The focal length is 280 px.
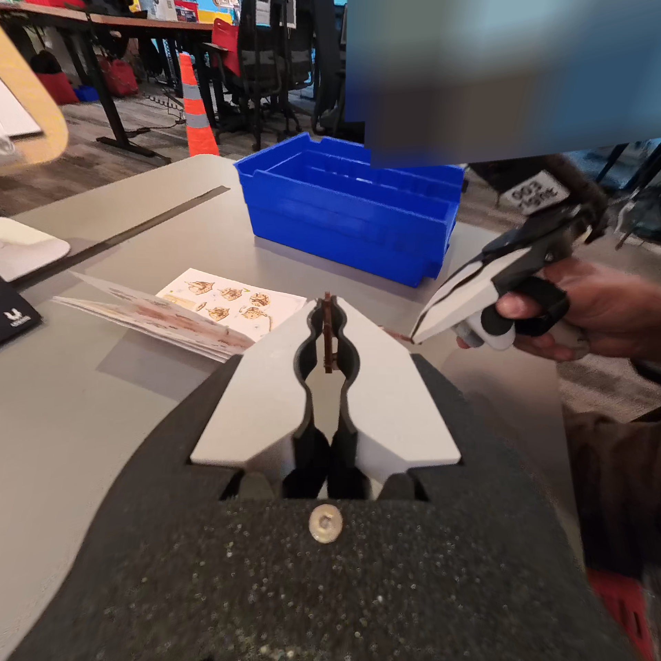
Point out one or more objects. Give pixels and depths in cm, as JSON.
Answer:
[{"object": "grey tabletop", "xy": [118, 357], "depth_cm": 26.9}]

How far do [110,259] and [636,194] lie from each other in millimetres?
3860

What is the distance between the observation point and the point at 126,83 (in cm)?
338.5

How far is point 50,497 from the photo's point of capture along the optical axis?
190mm

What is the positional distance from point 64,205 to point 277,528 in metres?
0.641

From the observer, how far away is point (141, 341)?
286 mm

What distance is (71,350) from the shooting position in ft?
0.886

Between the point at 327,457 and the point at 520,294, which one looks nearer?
the point at 520,294

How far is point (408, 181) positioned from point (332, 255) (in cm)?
20.2

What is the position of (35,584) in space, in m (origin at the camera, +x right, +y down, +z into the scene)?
(-0.171, 0.148, 0.161)

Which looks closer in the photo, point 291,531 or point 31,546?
point 291,531

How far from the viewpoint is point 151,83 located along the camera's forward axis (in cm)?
413.6

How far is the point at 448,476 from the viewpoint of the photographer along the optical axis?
6.1 cm

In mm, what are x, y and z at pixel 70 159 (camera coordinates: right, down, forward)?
(-2032, -1334, 2164)

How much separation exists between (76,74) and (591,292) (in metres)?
5.320

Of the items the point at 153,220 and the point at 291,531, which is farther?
the point at 153,220

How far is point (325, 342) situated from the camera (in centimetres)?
13.8

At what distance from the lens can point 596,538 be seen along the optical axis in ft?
0.747
